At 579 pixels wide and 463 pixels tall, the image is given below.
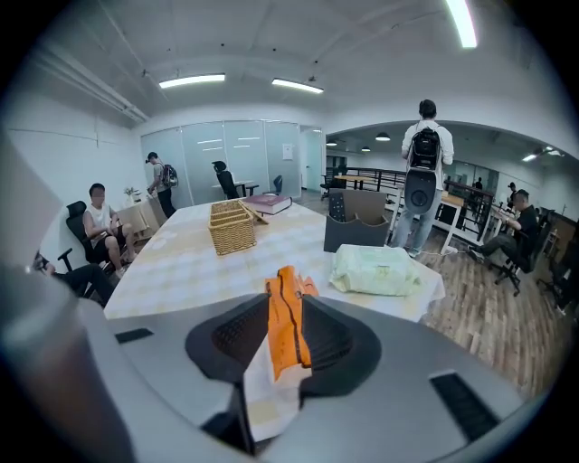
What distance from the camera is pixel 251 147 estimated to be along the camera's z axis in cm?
331.0

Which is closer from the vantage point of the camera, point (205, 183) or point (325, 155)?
point (205, 183)

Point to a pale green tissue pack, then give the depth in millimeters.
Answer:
(374, 269), 214 millimeters

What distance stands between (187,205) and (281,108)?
3777mm

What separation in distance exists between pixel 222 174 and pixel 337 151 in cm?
469.1

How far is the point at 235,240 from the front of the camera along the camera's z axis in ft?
1.24

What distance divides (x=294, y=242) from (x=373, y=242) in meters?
0.22

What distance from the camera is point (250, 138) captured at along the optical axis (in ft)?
10.55

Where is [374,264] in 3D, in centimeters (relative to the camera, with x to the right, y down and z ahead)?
(15.5, 6.2, 22.1)

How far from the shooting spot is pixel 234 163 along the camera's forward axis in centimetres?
327.4

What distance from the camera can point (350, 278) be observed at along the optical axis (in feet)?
0.74

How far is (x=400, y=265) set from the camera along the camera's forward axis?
20.7cm

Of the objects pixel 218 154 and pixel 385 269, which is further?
pixel 218 154

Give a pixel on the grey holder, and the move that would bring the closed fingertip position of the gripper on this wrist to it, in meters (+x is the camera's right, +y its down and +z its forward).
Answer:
(355,231), offset (0.173, -0.048, 0.216)

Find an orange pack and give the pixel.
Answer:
[287,316]

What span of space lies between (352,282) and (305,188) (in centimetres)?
522.1

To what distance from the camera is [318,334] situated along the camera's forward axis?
8.0cm

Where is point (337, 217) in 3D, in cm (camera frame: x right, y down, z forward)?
(13.5, -3.4, 36.1)

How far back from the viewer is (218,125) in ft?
9.03

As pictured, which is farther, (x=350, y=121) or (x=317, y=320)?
(x=350, y=121)
